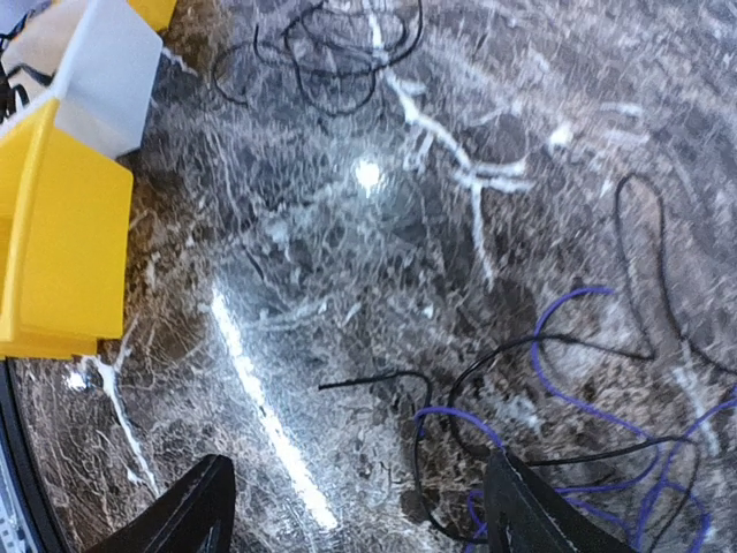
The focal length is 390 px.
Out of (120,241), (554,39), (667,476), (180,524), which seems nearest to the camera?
(180,524)

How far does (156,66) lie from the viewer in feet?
0.770

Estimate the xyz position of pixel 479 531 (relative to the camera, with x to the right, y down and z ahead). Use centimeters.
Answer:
(4.9, 10.2, 13.1)

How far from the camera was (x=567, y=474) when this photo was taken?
0.417 feet

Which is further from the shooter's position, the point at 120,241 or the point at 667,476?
the point at 120,241

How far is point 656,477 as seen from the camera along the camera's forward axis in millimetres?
115

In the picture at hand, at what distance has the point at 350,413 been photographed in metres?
0.154

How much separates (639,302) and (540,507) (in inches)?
4.32

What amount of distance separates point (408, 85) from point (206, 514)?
19.2cm

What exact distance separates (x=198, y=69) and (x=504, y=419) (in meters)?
0.265

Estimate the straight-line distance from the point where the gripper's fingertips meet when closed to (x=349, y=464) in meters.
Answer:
0.061

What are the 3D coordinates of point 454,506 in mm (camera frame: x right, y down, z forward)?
(38, 91, 136)

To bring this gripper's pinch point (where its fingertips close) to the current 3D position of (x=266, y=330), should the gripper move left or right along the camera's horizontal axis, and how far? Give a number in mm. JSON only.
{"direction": "left", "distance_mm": 41}

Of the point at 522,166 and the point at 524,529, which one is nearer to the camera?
the point at 524,529

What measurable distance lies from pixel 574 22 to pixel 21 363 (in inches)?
16.88

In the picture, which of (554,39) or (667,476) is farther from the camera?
(554,39)

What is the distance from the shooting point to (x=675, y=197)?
13.5 centimetres

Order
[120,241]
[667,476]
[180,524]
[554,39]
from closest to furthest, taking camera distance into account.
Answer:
[180,524]
[667,476]
[554,39]
[120,241]

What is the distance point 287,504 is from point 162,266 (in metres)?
0.135

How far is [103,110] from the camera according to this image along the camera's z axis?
0.602ft

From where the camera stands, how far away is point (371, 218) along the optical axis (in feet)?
0.555

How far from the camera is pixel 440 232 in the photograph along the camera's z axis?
16.0 cm

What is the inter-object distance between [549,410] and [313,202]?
0.135m

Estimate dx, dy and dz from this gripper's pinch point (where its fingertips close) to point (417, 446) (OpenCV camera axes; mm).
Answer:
(23, 15, 51)

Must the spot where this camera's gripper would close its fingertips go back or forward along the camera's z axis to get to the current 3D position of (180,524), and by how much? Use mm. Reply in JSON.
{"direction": "back", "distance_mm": 30}

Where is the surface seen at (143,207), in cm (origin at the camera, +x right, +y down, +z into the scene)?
(-12.6, -4.1, 20.7)

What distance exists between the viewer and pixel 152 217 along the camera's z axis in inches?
8.00
